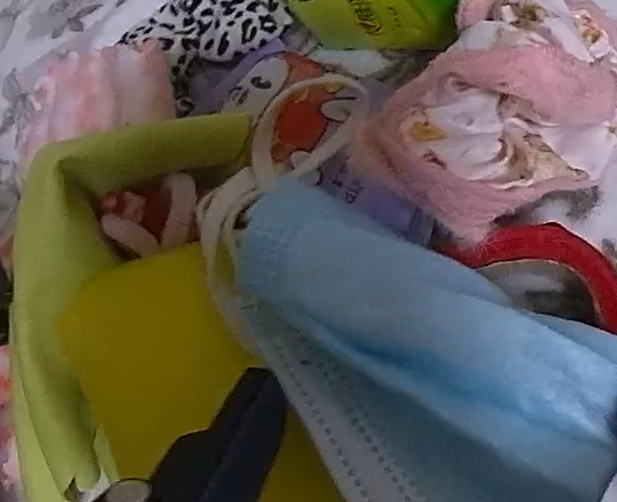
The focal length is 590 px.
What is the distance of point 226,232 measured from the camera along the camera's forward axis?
5.40 inches

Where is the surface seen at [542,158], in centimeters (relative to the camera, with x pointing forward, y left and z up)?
(13.0, -5.5, 2.2)

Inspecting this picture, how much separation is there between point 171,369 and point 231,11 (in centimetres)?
12.6

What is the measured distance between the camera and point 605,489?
8.9 cm

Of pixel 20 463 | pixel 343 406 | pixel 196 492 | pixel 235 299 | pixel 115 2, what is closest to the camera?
pixel 196 492

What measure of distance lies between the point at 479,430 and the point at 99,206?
0.114 meters

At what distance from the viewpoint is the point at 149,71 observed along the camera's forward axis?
0.162 metres

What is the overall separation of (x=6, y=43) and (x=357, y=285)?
347 mm

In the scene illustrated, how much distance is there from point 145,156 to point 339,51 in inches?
3.49

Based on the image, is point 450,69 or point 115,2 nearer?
point 450,69

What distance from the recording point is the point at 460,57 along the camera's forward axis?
126 millimetres

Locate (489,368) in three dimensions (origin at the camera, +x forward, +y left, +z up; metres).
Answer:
(0.094, -0.030, -0.020)

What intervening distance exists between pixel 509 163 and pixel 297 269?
0.190ft

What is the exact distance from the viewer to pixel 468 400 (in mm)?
96

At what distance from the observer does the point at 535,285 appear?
0.478 ft

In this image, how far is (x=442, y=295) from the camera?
0.098m

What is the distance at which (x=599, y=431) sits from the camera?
9.1 centimetres

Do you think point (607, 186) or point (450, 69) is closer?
point (450, 69)

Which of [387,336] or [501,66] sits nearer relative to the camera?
[387,336]

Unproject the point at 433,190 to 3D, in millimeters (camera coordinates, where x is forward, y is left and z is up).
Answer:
(129, -28, 14)

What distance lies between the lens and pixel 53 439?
0.494ft

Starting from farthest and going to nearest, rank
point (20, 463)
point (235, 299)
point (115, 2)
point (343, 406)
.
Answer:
point (115, 2) > point (20, 463) > point (235, 299) > point (343, 406)

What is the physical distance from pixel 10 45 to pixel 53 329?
273 millimetres
